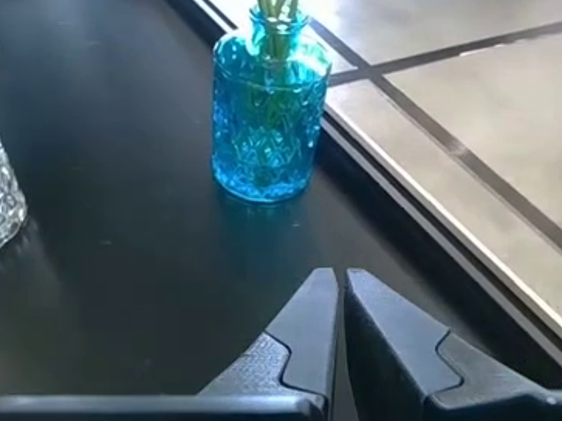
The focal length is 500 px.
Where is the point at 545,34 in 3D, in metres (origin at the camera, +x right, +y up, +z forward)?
(1.262, 0.837, 2.330)

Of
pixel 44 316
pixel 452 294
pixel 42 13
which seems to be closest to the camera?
pixel 44 316

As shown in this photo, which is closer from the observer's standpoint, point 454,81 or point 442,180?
point 442,180

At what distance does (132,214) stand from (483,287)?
0.197m

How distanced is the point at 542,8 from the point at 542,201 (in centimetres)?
148.9

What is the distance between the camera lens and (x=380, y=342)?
76 mm

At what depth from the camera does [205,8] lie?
43.1 centimetres

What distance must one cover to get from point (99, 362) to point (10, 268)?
0.074 m

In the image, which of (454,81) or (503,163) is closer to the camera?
(503,163)

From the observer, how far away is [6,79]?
364 mm

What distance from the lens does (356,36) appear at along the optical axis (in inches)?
84.20

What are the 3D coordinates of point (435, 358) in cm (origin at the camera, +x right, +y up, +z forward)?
(2.1, -2.0, 6.6)

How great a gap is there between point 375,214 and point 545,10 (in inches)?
108.79

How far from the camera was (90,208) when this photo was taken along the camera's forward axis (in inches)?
11.47

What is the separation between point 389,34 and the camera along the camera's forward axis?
2178mm

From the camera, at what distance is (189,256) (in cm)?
27.5

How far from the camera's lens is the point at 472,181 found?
1595mm

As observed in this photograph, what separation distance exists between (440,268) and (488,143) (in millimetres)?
1613

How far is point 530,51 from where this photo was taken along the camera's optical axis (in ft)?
7.246

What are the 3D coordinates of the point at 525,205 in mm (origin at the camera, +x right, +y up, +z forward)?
(770, 17, 1547)

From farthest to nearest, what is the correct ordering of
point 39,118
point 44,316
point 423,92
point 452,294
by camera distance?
point 423,92 > point 39,118 > point 452,294 > point 44,316

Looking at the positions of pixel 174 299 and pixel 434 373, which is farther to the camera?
pixel 174 299

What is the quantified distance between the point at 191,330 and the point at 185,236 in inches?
2.32
